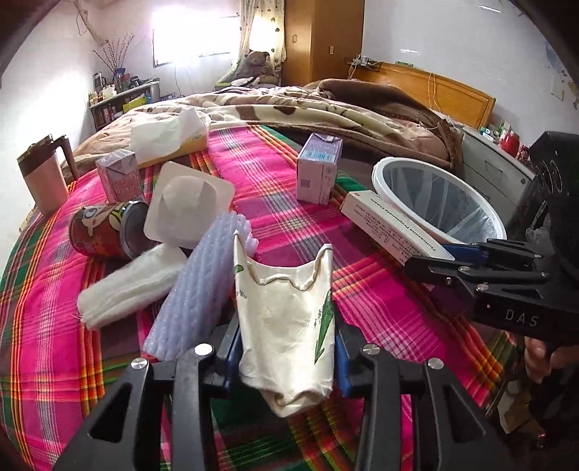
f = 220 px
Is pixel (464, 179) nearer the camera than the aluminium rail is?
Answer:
I don't see any aluminium rail in this image.
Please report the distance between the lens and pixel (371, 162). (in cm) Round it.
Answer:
58cm
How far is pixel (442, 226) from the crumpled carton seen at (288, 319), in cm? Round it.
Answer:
43cm
